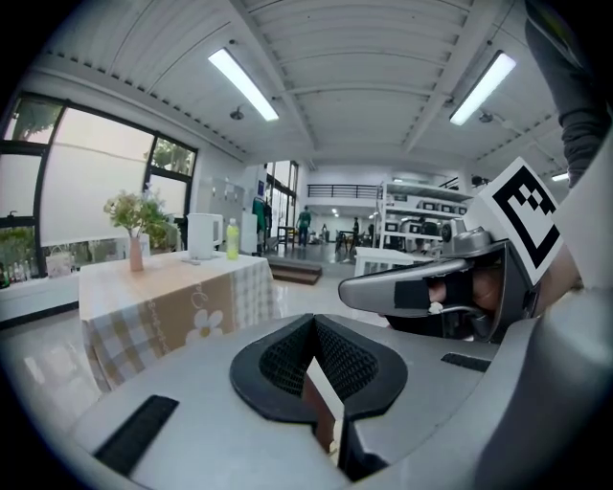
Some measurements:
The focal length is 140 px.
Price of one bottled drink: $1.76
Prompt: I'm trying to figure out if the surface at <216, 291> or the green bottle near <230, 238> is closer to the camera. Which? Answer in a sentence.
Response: It looks like the surface at <216, 291> is nearer.

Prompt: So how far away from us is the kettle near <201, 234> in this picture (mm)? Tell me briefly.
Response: Estimated at 673 mm.

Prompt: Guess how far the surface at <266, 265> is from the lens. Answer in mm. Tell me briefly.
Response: Somewhere near 826 mm.

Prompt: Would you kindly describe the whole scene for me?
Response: This is a wide, fisheye view of a bright indoor space with a white ceiling, long lights and large windows on the left. A table with a beige and white checked cloth holds flowers in a pink vase, a white kettle and a yellow-green bottle. Grey gripper parts and a black-and-white square marker fill the foreground and right side, while shelves and a few people are visible further back.

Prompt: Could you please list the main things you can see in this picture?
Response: I can see a gripper, a table with a checked cloth, a vase of flowers, a white kettle, a yellow-green bottle, shelves, windows and ceiling lights.

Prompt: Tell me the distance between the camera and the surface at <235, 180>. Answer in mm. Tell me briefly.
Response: Depth: 3218 mm.

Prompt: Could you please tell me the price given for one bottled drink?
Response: It is $1.76.

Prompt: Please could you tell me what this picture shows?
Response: It shows a gripper's view of a large, bright room with a cloth-covered table holding flowers, a kettle and a bottle.

